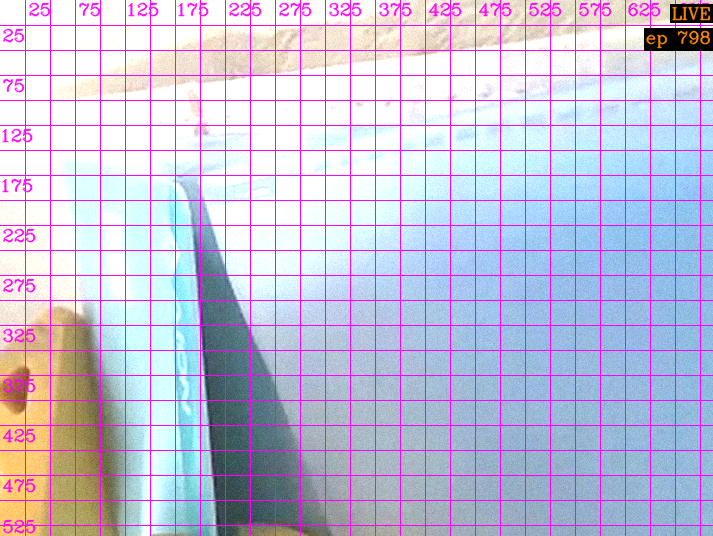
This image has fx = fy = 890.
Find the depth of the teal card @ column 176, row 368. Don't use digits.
ten centimetres
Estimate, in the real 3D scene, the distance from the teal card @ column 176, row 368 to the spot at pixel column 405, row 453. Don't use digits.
three centimetres
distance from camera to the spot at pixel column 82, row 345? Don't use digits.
thirteen centimetres
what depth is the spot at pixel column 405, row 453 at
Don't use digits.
eight centimetres
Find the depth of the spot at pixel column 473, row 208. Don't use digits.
seven centimetres
